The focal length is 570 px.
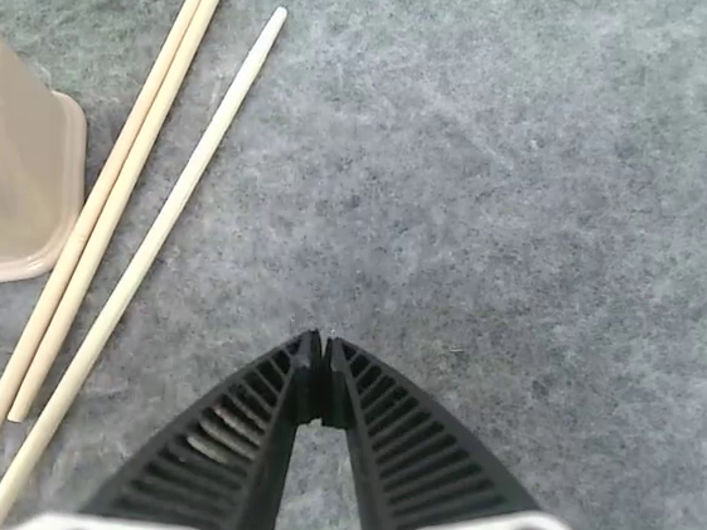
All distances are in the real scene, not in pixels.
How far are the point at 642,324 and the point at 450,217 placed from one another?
0.06m

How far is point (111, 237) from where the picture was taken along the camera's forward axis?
19.2 cm

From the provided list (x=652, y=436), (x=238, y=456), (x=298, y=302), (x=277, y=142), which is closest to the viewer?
(x=238, y=456)

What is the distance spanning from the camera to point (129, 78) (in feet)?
0.71

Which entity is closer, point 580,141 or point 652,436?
point 652,436

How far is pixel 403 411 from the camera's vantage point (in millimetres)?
107

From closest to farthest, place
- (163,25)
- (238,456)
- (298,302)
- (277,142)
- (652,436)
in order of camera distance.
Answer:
(238,456) < (652,436) < (298,302) < (277,142) < (163,25)

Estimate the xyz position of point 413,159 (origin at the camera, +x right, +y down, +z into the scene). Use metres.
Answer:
(0.020, -0.036, 0.190)

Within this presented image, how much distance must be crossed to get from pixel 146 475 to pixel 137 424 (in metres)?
0.09

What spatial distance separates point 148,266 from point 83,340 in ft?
0.10

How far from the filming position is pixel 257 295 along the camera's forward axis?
0.18 metres

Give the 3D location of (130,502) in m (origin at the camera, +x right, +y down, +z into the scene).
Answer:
(-0.032, 0.034, 0.082)

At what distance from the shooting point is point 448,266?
17.5 cm

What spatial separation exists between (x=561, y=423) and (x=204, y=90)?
166 mm

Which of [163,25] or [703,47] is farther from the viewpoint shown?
[163,25]

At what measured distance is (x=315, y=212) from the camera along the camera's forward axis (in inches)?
7.40

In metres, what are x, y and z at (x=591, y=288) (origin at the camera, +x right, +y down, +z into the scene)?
(0.070, 0.007, 0.167)

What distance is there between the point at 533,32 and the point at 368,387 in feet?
0.50

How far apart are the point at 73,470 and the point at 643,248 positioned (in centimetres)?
18.0

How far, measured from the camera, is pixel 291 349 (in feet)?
0.42

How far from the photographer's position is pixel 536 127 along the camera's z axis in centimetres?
18.8

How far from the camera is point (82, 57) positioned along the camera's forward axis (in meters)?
0.23
